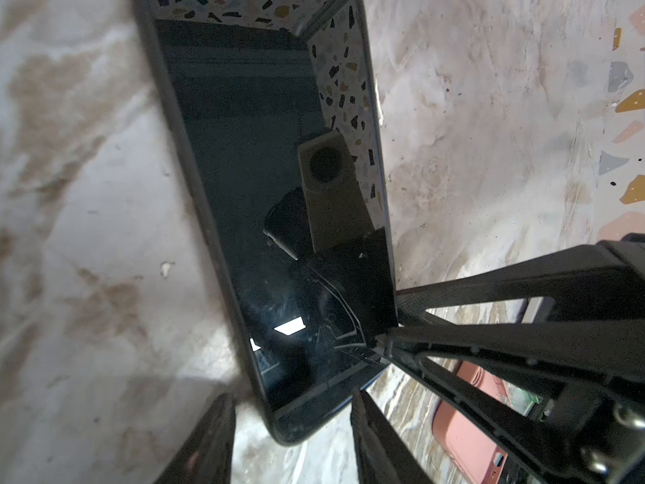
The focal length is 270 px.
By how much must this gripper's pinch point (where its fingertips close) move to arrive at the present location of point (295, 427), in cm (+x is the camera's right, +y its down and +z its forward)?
(0.0, 1.5, 1.5)

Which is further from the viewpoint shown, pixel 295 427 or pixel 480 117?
pixel 480 117

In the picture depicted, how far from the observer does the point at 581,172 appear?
38.3 centimetres

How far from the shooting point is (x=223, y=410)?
0.256ft

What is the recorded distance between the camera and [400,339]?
0.114 metres

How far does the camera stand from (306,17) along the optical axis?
0.096 metres

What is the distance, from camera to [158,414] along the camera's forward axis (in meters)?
0.076

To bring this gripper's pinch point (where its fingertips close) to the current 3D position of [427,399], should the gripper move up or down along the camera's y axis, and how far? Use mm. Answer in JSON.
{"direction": "down", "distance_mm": 42}

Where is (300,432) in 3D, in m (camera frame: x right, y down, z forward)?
(-0.010, 0.072, 0.107)

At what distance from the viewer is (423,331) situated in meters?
0.111

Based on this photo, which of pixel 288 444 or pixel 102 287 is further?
pixel 288 444

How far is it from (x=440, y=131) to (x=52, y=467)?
0.204m

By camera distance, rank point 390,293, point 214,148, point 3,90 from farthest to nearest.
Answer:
point 390,293, point 214,148, point 3,90

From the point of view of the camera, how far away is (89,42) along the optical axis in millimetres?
61

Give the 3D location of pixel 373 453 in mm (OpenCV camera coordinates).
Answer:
(12, 50, 69)

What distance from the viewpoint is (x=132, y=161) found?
2.69 inches

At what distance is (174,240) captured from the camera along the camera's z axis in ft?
0.251

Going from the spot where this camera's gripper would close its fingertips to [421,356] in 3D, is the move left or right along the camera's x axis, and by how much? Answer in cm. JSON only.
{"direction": "right", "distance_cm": 5.0}

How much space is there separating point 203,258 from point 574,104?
1.345ft

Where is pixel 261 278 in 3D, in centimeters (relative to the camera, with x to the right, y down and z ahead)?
(-2.3, 1.3, 9.6)

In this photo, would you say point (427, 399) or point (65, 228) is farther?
point (427, 399)

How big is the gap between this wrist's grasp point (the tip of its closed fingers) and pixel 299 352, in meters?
0.022

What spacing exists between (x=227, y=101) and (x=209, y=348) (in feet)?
0.244

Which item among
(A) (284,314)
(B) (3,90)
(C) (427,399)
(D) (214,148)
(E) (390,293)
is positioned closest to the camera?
(B) (3,90)

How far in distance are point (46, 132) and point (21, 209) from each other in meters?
0.017

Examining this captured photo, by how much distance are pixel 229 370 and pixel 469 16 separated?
0.707ft
